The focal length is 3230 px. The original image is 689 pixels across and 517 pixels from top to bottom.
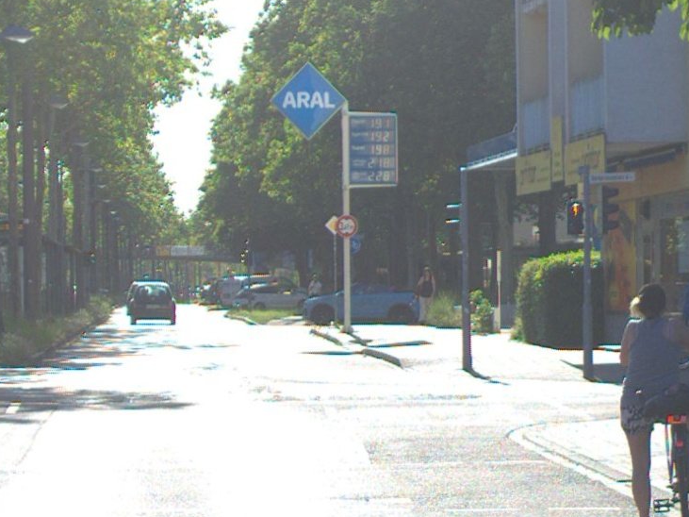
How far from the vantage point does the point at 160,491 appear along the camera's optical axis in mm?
23322

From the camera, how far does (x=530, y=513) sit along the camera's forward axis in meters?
21.2

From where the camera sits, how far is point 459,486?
23466 mm

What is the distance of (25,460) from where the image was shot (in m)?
26.7

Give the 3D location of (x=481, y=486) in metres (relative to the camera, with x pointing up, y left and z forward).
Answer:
(-1.64, -0.99, 23.40)

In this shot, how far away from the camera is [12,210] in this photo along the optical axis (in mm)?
64588

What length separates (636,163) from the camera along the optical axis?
53101 millimetres

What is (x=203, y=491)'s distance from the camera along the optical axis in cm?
2319

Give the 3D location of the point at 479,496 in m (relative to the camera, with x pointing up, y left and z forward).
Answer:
(-1.65, -0.95, 22.55)

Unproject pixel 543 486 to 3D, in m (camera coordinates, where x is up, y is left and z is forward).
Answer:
(-1.64, -1.45, 23.37)

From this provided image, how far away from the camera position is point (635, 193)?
53.5 m

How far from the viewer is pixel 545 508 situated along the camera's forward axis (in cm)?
2165
